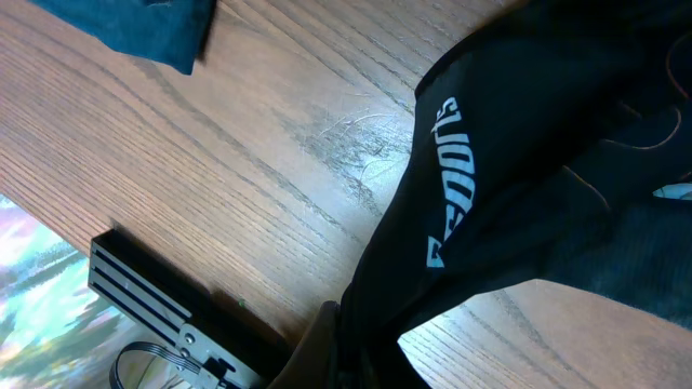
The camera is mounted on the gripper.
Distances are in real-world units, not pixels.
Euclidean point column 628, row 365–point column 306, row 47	23.4 centimeters
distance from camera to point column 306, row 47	17.9 centimeters
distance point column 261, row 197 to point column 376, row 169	8.2 centimeters
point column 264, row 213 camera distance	23.1 centimeters
